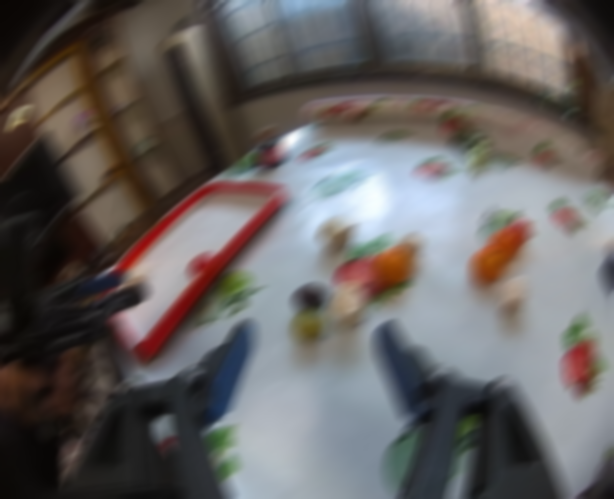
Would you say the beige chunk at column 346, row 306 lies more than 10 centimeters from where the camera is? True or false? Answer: true
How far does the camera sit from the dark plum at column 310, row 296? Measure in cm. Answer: 20.6 centimeters
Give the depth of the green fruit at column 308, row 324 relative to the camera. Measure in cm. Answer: 18.9 centimeters
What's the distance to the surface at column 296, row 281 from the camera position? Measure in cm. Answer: 25.2 centimeters
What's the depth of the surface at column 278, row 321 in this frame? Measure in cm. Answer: 22.3 centimeters
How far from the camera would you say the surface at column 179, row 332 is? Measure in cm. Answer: 23.7 centimeters
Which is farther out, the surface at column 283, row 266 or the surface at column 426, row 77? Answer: the surface at column 426, row 77
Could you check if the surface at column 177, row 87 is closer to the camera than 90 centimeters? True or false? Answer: false
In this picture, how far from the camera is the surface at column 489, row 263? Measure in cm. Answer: 17.8 centimeters
